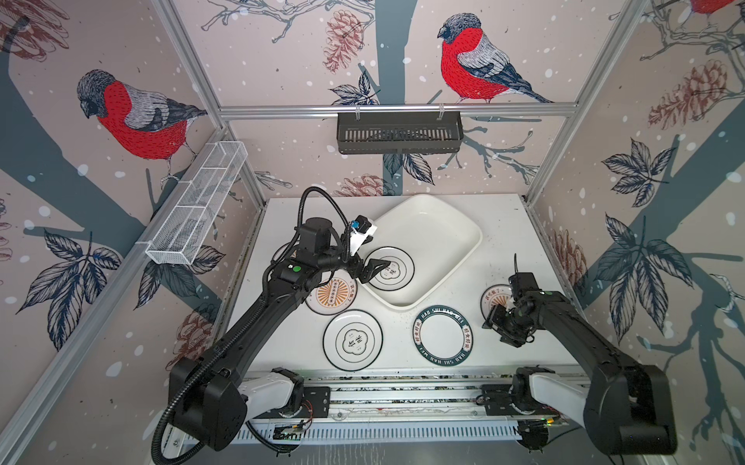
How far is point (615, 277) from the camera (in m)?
0.804
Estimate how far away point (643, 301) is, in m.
0.720
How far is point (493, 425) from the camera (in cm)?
71.7
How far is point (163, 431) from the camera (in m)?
0.355
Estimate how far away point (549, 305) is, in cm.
59.3
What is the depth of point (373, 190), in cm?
125.2
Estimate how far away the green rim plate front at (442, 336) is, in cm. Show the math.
Endpoints: (421, 357), (464, 314)
Actual size: about 19.1 cm
Apparent size = sqrt((464 - 421)^2 + (357 - 314)^2) = 61 px
Focal length: about 280 px
Depth = focal length * actual size / apparent size = 280 * 19.1 / 61 = 87.7 cm
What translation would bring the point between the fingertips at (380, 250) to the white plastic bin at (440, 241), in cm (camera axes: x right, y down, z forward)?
23.3, -0.3, 34.8
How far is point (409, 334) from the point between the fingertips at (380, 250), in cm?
30.6
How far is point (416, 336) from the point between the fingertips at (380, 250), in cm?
30.9
